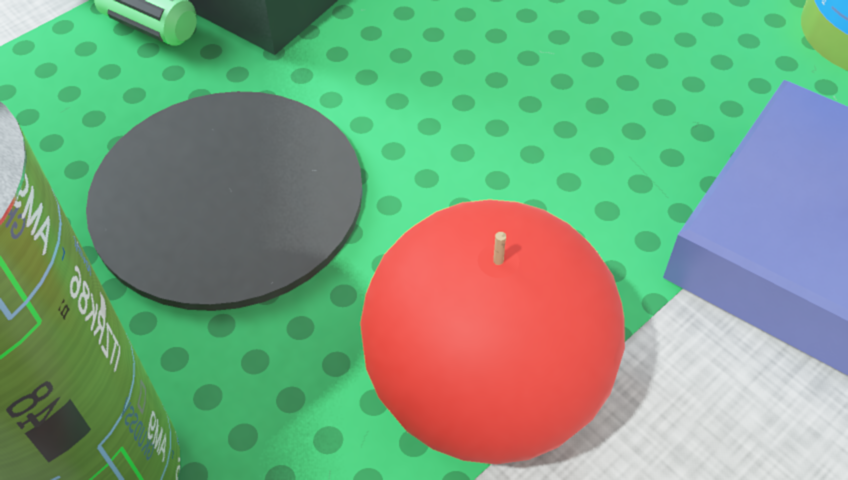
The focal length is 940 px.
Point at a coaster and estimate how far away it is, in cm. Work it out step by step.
Position in the image: (224, 200)
Edge pixels: (94, 244), (356, 157)
Size in the image = sqrt((356 - 94)^2 + (244 - 157)^2) = 276 px
Physical size: about 9.2 cm
Distance = focal length * physical size / size in the image = 940 * 9.2 / 276 = 31.3 cm
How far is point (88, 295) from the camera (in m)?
0.19
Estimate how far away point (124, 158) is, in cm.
33.1
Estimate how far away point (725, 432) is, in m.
0.27
